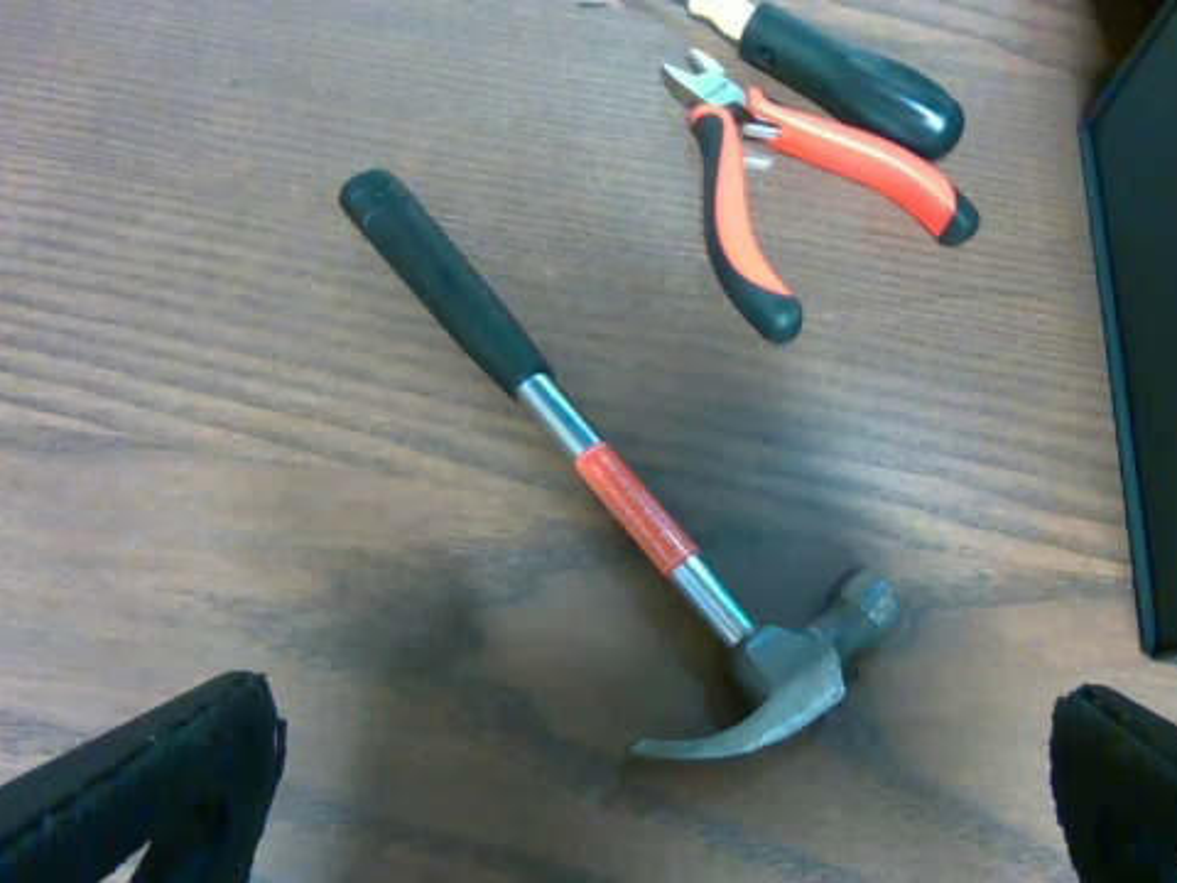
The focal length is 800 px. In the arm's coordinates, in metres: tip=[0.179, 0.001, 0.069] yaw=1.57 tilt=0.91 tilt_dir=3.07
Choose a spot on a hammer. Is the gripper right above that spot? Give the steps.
Hammer: at (788, 665)
Spot straight below the gripper: (630, 769)
Offset right in the picture: about 0.031 m
Offset up in the picture: about 0.020 m
Picture right, in the arm's axes = (cos(yaw), sin(yaw)) = (cos(1.57), sin(1.57)) = (0.001, 1.000)
Picture up, in the arm's axes = (-sin(yaw), cos(yaw)) = (-1.000, 0.001)
Move = offset right * picture right + offset up * picture up = 0.031 * (0.001, 1.000) + 0.020 * (-1.000, 0.001) = (-0.020, 0.031) m
Target = tip + move = (0.179, 0.001) + (-0.020, 0.031) = (0.159, 0.032) m
Distance to move = sqrt((-0.020)^2 + 0.031^2) = 0.037 m
Lined up (within 0.02 m)? 0.037 >= 0.02, so no
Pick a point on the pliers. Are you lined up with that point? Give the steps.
Pliers: at (739, 111)
Spot straight below the gripper: (630, 769)
Offset right in the picture: about 0.027 m
Offset up in the picture: about 0.186 m
Picture right, in the arm's axes = (cos(yaw), sin(yaw)) = (cos(1.57), sin(1.57)) = (0.001, 1.000)
Picture up, in the arm's axes = (-sin(yaw), cos(yaw)) = (-1.000, 0.001)
Move = offset right * picture right + offset up * picture up = 0.027 * (0.001, 1.000) + 0.186 * (-1.000, 0.001) = (-0.186, 0.027) m
Target = tip + move = (0.179, 0.001) + (-0.186, 0.027) = (-0.007, 0.028) m
Distance to move = sqrt((-0.186)^2 + 0.027^2) = 0.188 m
Lined up (within 0.02 m)? 0.188 >= 0.02, so no
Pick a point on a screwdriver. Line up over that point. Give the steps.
Screwdriver: at (879, 96)
Spot straight below the gripper: (630, 769)
Offset right in the picture: about 0.069 m
Offset up in the picture: about 0.190 m
Picture right, in the arm's axes = (cos(yaw), sin(yaw)) = (cos(1.57), sin(1.57)) = (0.001, 1.000)
Picture up, in the arm's axes = (-sin(yaw), cos(yaw)) = (-1.000, 0.001)
Move = offset right * picture right + offset up * picture up = 0.069 * (0.001, 1.000) + 0.190 * (-1.000, 0.001) = (-0.190, 0.069) m
Target = tip + move = (0.179, 0.001) + (-0.190, 0.069) = (-0.011, 0.070) m
Distance to move = sqrt((-0.190)^2 + 0.069^2) = 0.202 m
Lined up before the move (within 0.02 m)? 0.202 >= 0.02, so no
